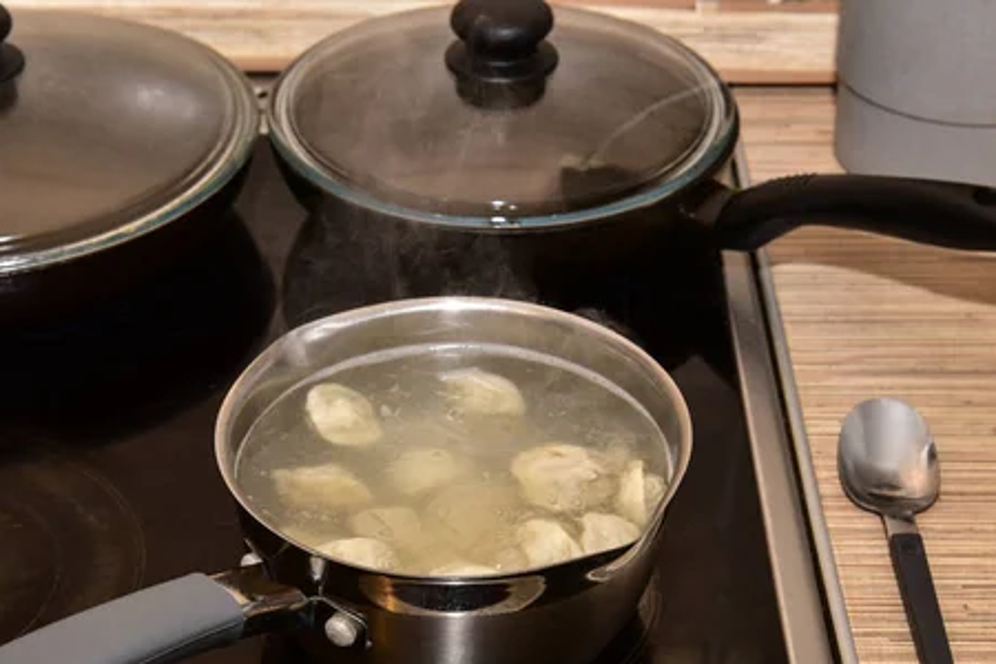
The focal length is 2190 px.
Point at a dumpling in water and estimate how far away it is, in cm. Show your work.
Location: (563, 476)
Edge pixels: (510, 468), (614, 488)
Size in the image = sqrt((614 - 510)^2 + (488 - 468)^2) = 106 px
Physical size ≈ 3.8 cm
Distance from the camera = focal length * physical size / size in the image = 2190 * 3.8 / 106 = 78.5 cm
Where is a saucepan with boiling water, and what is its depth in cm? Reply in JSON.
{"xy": [366, 536], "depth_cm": 76.1}
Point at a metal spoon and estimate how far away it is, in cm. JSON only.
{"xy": [897, 496], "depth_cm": 81.5}
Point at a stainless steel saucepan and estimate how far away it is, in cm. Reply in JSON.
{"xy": [299, 583], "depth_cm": 71.2}
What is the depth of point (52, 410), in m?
0.908
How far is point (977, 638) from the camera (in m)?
0.766
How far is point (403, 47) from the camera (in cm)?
98.1
